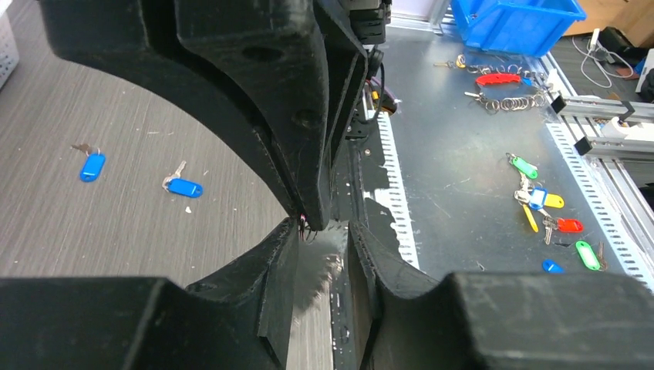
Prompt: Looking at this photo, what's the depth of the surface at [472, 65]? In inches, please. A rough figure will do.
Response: 29 in.

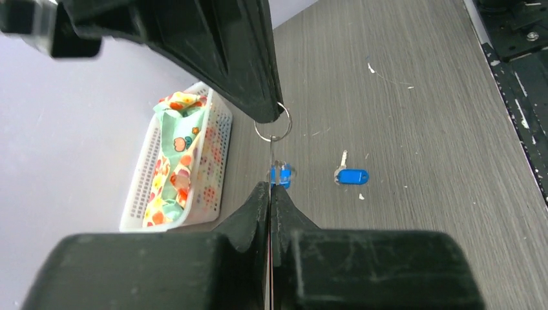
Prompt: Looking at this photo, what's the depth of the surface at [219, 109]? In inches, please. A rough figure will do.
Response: 26 in.

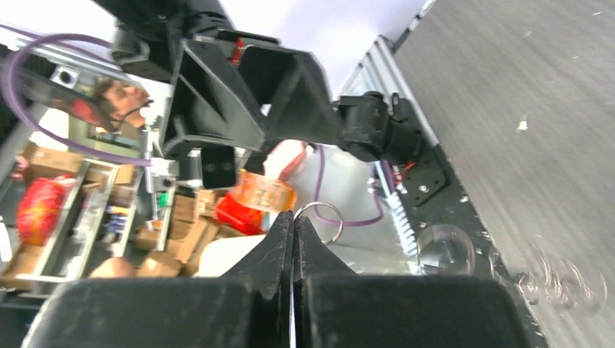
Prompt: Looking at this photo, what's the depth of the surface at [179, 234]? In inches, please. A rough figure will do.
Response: 135 in.

